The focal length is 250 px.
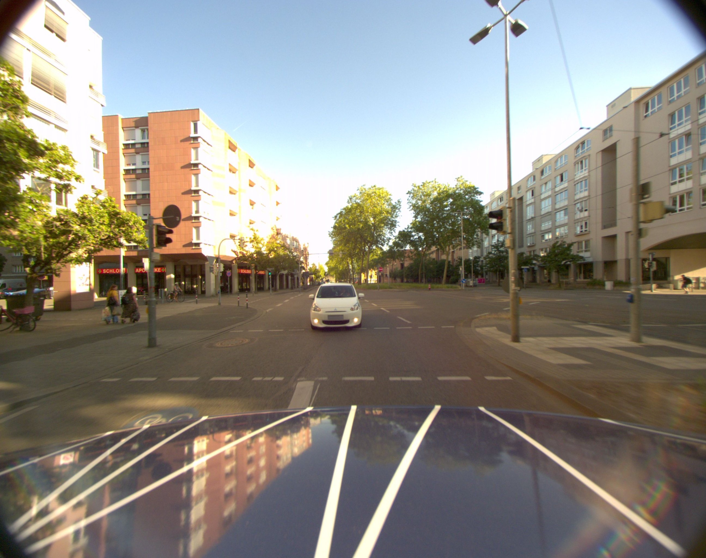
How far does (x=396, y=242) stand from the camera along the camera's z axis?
65752mm

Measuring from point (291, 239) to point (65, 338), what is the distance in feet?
171

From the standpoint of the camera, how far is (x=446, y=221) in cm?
3865

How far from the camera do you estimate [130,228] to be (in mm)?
10526

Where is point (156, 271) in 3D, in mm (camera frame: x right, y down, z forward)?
(-23891, -1237, 29875)

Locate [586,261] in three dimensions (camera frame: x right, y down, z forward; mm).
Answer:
(31302, -2773, 33487)

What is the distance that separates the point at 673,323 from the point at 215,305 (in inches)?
949

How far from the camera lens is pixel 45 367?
5.37m

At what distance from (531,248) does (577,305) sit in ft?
125

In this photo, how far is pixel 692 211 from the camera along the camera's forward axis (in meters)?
22.5

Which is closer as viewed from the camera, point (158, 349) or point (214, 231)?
point (158, 349)

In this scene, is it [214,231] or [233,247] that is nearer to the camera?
[214,231]

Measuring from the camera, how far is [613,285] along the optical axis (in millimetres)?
28339

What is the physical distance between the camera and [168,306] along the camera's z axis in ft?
60.2

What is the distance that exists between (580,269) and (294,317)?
4617 centimetres

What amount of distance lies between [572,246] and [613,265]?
5.98 m

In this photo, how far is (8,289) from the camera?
3316 centimetres

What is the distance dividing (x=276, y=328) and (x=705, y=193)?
128 feet

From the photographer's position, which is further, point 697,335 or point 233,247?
point 233,247

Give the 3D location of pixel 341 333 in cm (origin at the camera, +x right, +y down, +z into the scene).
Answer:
(-41, 164, 792)

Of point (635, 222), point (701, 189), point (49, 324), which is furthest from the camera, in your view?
point (701, 189)

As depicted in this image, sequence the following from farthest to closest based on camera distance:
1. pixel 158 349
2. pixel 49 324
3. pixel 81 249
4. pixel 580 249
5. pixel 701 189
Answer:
1. pixel 580 249
2. pixel 701 189
3. pixel 49 324
4. pixel 81 249
5. pixel 158 349

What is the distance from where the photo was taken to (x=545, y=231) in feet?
136
